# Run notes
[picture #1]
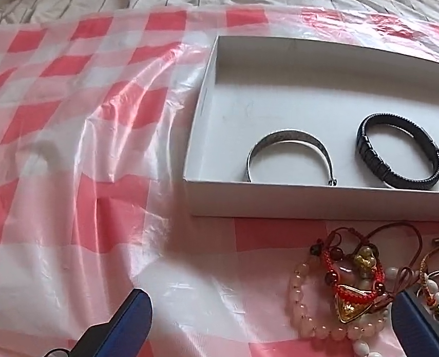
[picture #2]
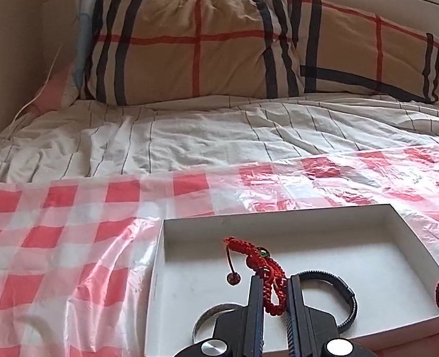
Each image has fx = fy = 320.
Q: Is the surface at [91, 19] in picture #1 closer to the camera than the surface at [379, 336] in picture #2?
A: No.
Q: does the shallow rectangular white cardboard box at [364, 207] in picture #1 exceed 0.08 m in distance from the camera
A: Yes.
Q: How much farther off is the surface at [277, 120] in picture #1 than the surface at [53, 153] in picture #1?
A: 0.037 m.
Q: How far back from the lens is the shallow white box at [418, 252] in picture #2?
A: 0.300 m.
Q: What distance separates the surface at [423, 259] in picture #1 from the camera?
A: 0.160 m.
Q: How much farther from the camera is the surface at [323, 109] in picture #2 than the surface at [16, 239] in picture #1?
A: 0.607 m.
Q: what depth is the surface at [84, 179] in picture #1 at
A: 0.206 m.
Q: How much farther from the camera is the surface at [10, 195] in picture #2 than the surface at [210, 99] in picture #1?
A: 0.215 m.
